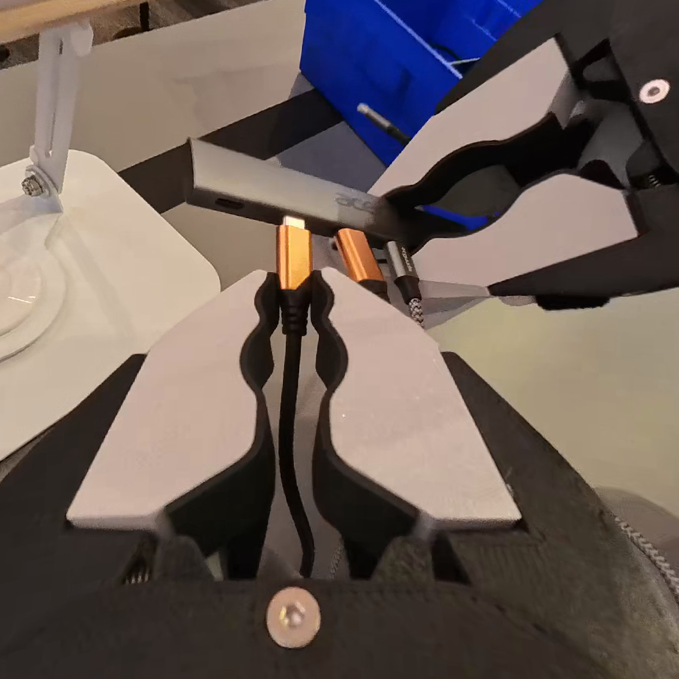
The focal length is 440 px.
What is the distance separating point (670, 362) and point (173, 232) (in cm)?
38.0

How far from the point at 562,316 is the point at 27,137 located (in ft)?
1.353

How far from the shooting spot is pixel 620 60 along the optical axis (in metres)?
0.121

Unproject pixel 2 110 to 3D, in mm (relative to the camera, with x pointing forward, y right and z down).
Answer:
(281, -243, -165)

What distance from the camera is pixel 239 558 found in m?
0.204

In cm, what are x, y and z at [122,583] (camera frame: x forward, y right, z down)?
(5.5, -2.8, 3.1)

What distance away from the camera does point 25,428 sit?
0.196m

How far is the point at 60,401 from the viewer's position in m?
0.206

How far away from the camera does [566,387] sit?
0.320 meters

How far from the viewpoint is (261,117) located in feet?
1.193

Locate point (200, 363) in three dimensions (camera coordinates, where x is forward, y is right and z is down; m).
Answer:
(0.088, -0.030, 0.005)

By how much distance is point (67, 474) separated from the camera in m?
0.066

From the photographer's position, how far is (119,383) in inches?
3.23

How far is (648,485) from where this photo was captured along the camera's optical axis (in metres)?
0.302

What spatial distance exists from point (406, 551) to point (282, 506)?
0.175 m
